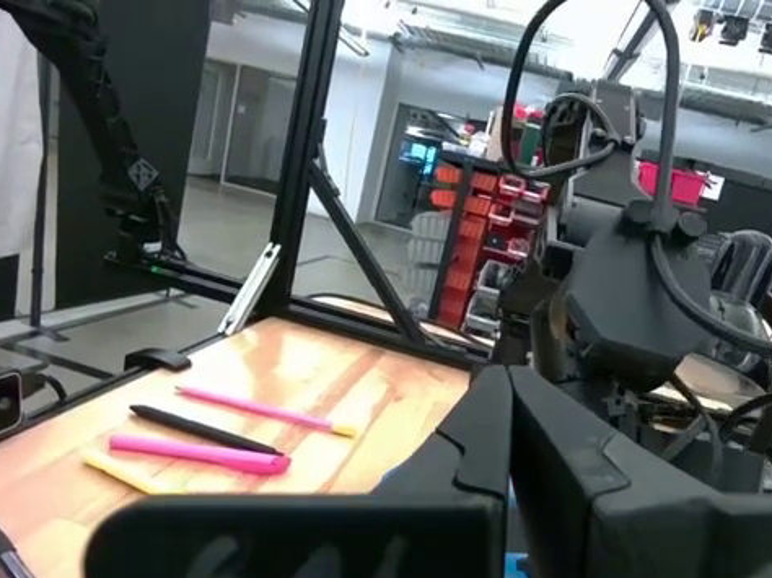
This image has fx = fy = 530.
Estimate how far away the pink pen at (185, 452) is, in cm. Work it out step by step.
Actual size: about 13.3 cm
Opposite edges: (109, 441), (286, 467)
Apparent size = sqrt((286 - 109)^2 + (467 - 441)^2) = 179 px
Distance from the camera = focal length * actual size / apparent size = 530 * 13.3 / 179 = 39.4 cm
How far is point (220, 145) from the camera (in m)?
4.81
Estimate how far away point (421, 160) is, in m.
4.88
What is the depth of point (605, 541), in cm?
5.4
